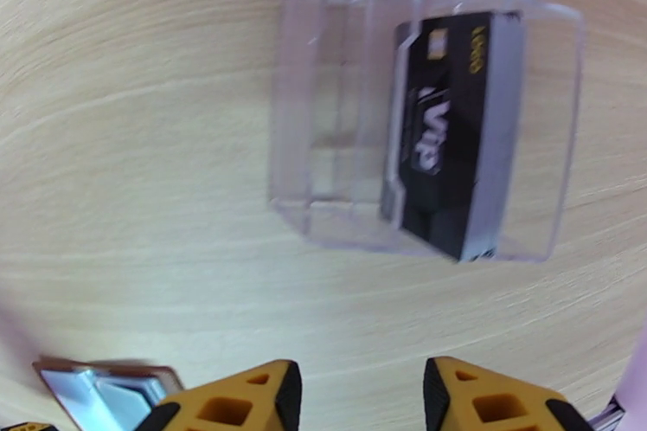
Would the hand remain short of the credit cards at 445,138 following a 10 centimeters forward move along its axis? no
The credit cards at 445,138, left or right of the fingertips, and how much (cm)? No need to be exact. Use signs: + is left. -3
